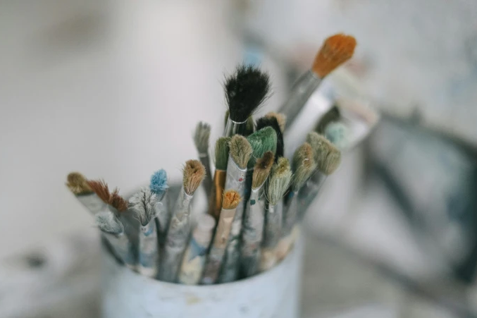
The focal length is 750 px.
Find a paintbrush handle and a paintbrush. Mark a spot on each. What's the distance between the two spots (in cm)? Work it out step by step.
Paintbrush handle: at (176, 238), depth ≈ 34.8 cm
Paintbrush: at (239, 185), depth ≈ 33.3 cm
Offset across the image ≈ 3.8 cm
Depth offset = 34.8 − 33.3 = 1.5 cm
Distance = √(offset across the image² + depth offset²) = √(3.8² + 1.5²) = 4.1 cm
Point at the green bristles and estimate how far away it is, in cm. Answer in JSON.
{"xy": [278, 181], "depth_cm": 32.3}
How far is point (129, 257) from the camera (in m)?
0.357
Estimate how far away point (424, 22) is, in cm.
44.1
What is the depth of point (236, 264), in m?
0.360
